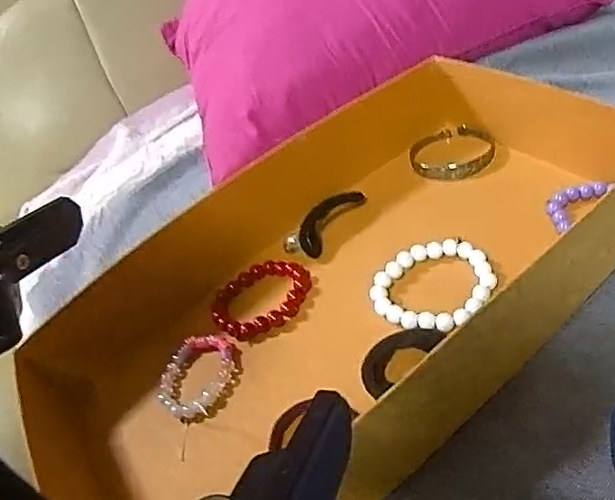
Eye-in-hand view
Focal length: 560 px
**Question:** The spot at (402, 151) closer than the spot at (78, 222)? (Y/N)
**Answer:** N.

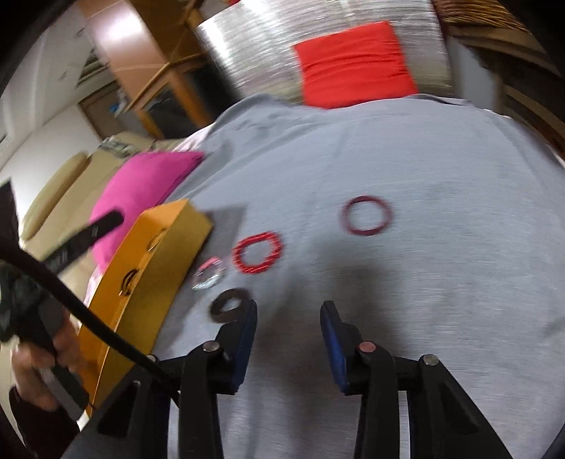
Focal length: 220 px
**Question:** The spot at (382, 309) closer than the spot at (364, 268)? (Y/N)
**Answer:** Y.

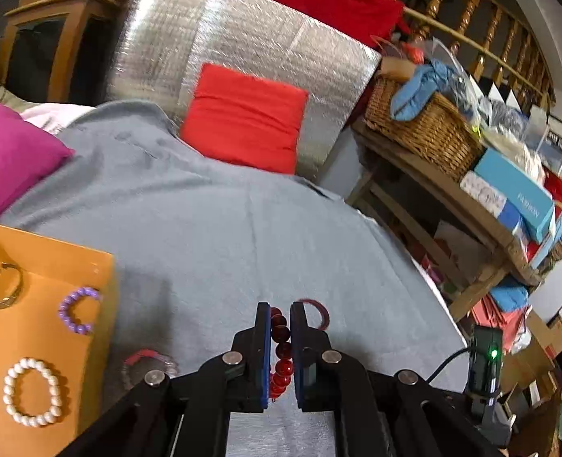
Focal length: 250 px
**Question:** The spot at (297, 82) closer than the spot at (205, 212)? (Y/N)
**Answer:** N.

